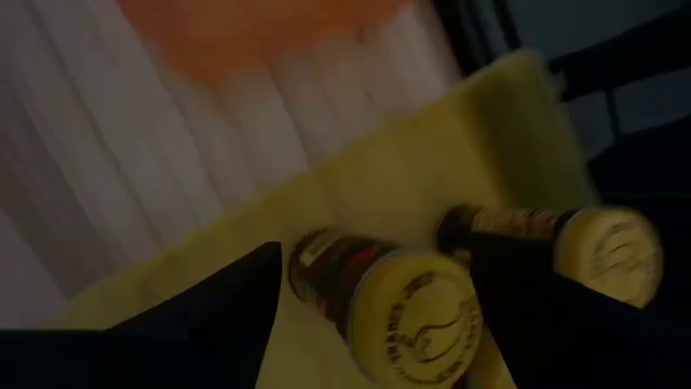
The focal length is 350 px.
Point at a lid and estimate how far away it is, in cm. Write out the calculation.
Position in the image: (608, 257)
Opposite edges: (562, 230), (661, 269)
Size in the image = sqrt((661 - 562)**2 + (269 - 230)**2) = 106 px
Actual size ~ 5.1 cm
Depth = focal length * actual size / size in the image = 350 * 5.1 / 106 = 16.8 cm
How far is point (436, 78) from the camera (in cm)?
24.9
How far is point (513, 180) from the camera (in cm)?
24.9
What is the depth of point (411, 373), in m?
0.116
